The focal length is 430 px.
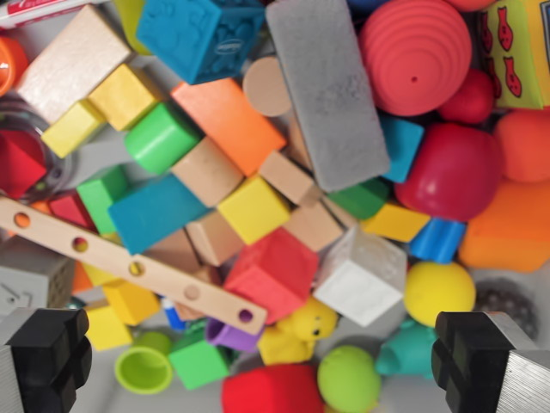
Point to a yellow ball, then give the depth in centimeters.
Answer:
(438, 292), 37.2 centimeters

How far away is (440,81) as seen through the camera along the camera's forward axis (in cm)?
29.1

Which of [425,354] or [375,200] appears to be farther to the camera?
[425,354]

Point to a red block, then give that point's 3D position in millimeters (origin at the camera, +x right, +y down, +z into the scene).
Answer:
[273, 274], at (-6, 53, 350)

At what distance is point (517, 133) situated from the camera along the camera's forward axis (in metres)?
0.340

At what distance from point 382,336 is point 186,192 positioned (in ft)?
0.800

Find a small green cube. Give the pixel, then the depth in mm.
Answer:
(198, 361), 417 mm

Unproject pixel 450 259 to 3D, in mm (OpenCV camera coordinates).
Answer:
(147, 45, 378)

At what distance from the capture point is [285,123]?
1.202 ft

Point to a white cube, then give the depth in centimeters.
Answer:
[361,277], 35.1 centimeters

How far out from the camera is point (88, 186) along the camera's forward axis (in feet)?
1.139

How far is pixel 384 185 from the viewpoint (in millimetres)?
359

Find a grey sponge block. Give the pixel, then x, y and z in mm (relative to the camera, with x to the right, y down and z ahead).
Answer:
[326, 90], at (30, -79, 292)

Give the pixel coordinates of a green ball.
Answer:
[347, 379]

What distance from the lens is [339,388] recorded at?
0.408 meters

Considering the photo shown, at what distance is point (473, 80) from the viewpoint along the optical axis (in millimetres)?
327

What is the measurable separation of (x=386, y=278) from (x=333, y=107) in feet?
0.478

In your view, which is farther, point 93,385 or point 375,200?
point 93,385

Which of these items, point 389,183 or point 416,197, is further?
point 389,183

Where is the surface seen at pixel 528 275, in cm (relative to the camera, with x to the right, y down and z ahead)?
(23.7, 6.5, 42.0)

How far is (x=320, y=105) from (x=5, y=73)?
255 mm

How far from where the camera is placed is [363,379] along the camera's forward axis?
0.409 meters

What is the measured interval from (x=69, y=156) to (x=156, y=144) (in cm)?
8.8
